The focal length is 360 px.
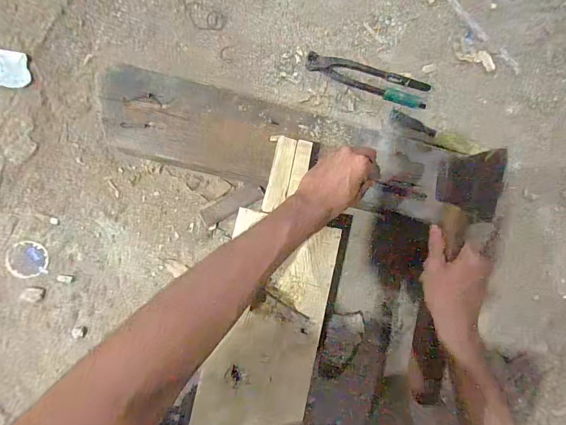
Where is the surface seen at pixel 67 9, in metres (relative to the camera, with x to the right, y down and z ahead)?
(-0.319, -0.305, 0.580)

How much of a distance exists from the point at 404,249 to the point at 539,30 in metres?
0.492

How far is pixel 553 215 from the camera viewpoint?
578 millimetres

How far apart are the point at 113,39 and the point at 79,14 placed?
59mm

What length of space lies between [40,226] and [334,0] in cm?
58.5

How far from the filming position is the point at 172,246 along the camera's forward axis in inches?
22.64

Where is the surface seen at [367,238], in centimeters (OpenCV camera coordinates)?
(14.1, 4.2, 57.5)

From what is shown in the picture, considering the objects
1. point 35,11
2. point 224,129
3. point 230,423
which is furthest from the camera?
point 35,11

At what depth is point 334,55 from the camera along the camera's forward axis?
59.8 cm

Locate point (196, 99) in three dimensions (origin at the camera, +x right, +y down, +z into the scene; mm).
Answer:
(-116, -157, 512)

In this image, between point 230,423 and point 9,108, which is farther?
point 9,108

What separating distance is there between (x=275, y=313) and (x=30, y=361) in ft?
1.241

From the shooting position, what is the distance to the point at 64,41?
0.577 metres

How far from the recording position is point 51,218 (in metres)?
0.575

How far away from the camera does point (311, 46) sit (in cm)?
59.6

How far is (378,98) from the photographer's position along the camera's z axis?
58.9 centimetres

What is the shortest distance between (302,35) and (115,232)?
0.435m

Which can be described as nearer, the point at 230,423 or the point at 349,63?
the point at 230,423

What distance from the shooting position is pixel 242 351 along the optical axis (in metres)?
0.453

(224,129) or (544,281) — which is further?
(544,281)

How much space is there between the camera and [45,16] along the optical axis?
22.57 inches

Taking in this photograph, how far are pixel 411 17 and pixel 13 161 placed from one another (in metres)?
0.670

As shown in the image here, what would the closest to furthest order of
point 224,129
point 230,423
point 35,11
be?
point 230,423 < point 224,129 < point 35,11
